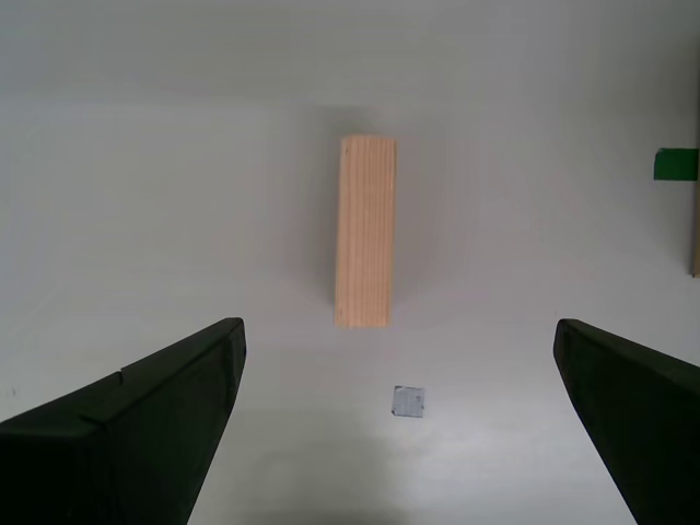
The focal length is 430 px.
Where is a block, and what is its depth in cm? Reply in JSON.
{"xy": [368, 158], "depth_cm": 27.0}
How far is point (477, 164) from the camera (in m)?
0.33
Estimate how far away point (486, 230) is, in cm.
33.4
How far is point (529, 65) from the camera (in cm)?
33.0
